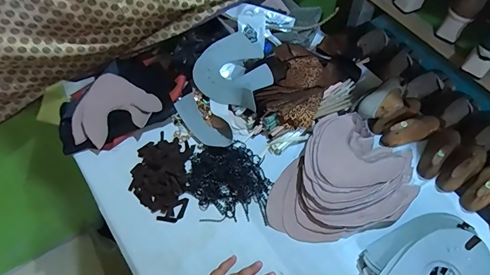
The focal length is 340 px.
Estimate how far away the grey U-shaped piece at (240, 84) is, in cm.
78.3
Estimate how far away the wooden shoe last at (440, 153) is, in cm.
70.4
